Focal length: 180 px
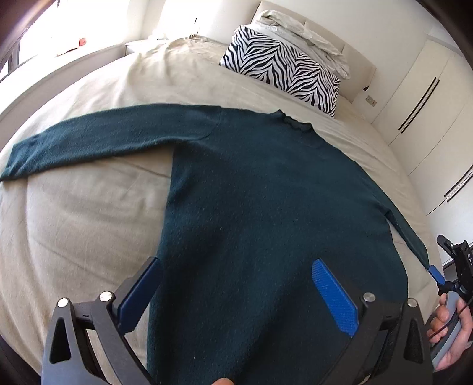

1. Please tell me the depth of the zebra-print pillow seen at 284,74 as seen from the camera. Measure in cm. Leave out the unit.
63.3
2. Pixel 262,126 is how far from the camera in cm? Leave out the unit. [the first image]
35.3
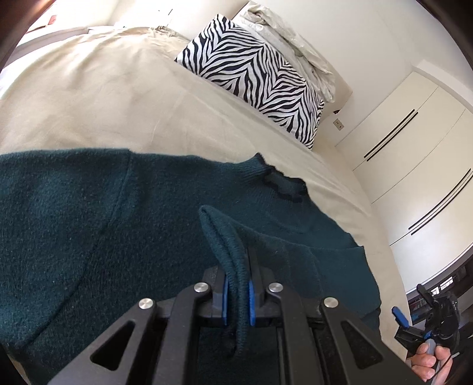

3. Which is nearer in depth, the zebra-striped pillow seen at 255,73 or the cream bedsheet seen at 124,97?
cream bedsheet
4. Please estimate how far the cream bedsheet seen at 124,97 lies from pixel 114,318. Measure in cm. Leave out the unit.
24.6
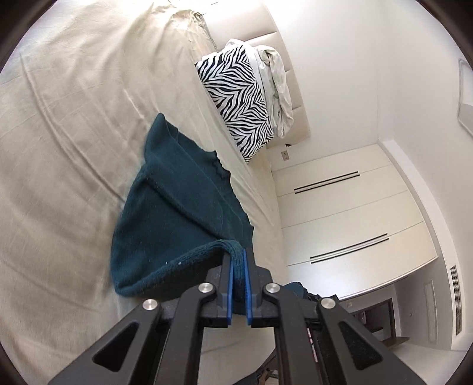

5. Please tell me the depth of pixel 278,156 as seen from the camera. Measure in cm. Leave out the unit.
243.4
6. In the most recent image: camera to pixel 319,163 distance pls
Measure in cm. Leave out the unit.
241.2
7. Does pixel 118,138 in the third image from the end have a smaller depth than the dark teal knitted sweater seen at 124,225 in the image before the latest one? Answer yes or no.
no
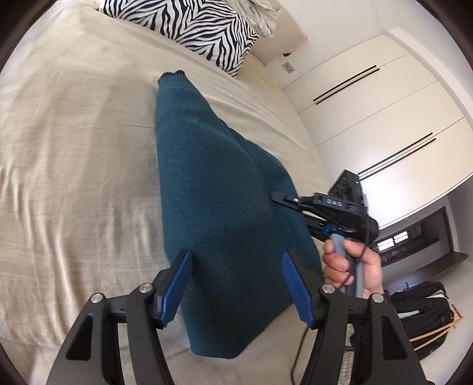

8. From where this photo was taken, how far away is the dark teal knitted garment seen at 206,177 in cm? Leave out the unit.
14.5
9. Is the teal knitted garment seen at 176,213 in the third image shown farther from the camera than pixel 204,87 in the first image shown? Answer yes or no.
no
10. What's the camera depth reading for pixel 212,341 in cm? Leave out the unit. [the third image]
28.4
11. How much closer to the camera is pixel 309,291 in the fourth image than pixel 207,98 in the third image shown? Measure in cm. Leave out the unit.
55.5
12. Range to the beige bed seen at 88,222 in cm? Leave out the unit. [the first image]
13.9
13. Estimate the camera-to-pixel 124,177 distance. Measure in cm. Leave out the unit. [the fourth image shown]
14.7
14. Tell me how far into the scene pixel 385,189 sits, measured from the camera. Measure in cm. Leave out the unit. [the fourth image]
121.3
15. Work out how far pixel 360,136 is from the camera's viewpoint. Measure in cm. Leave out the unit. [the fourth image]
134.5
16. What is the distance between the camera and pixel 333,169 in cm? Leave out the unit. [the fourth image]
155.1
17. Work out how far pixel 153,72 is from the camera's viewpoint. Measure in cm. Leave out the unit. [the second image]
26.2
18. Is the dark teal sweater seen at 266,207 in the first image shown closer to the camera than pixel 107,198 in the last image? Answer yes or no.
no
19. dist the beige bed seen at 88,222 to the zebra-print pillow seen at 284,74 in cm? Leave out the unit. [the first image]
85.1
